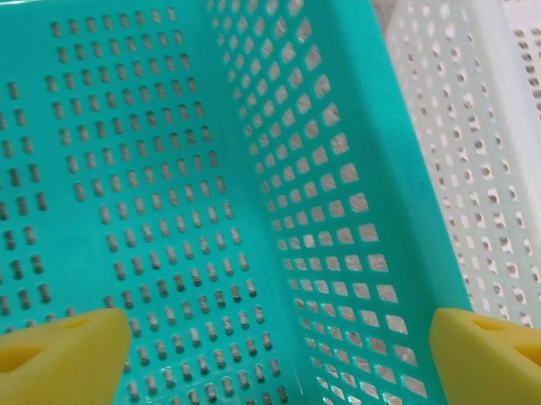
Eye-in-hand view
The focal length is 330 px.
Turn this picture through a full turn: is the white basket near x=467, y=55 then on the right or left of it?
Answer:
Right
Someone sharing the camera's viewpoint is told to glance toward the white basket near x=467, y=55. With 12 o'clock straight ahead, should they glance nearer 9 o'clock or 3 o'clock?
Answer:
3 o'clock
